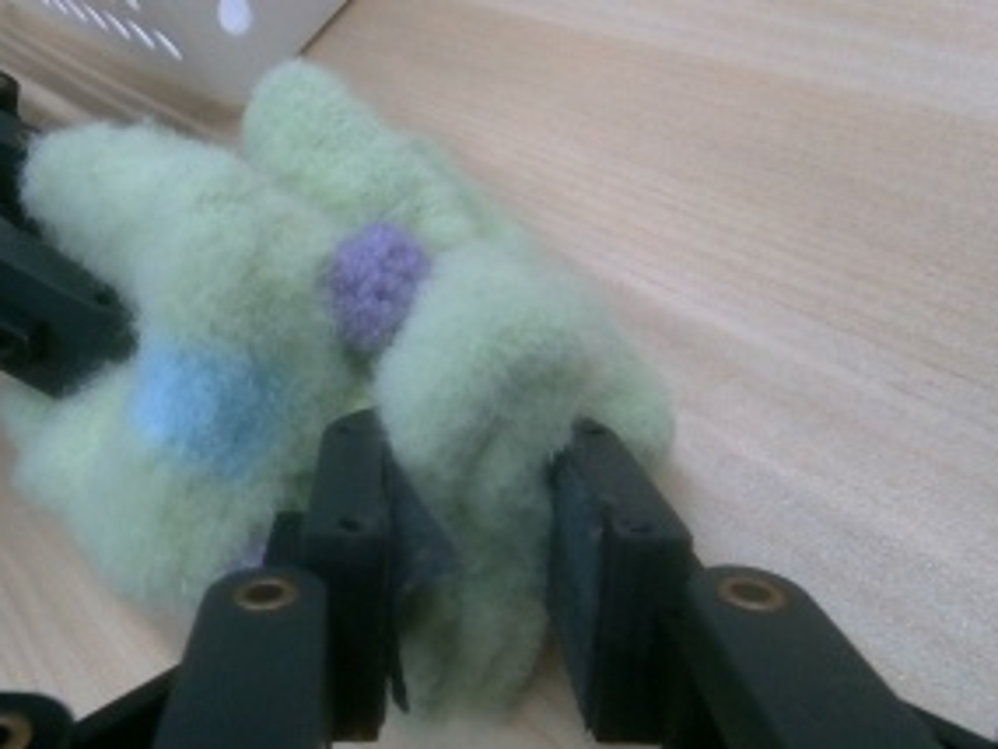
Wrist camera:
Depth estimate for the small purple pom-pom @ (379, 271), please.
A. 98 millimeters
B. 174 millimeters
A.
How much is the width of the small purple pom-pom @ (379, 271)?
11 millimeters
